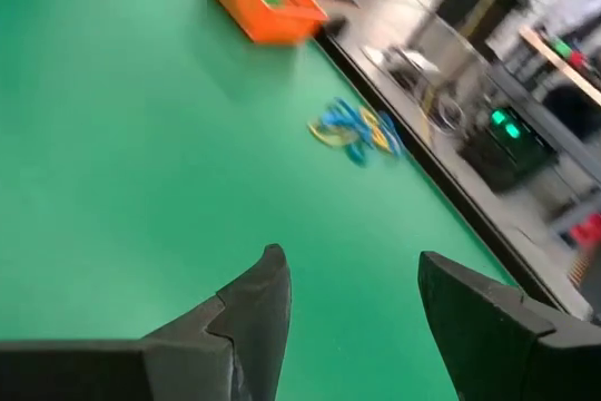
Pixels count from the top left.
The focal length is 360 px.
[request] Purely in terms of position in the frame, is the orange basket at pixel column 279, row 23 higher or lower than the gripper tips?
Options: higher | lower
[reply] higher
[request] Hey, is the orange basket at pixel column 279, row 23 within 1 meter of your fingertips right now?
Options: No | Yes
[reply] Yes
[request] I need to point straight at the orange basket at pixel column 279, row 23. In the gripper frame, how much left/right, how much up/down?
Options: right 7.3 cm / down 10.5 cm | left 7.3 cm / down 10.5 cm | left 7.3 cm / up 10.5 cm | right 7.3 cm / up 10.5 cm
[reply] left 7.3 cm / up 10.5 cm
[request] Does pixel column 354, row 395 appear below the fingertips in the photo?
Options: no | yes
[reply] yes
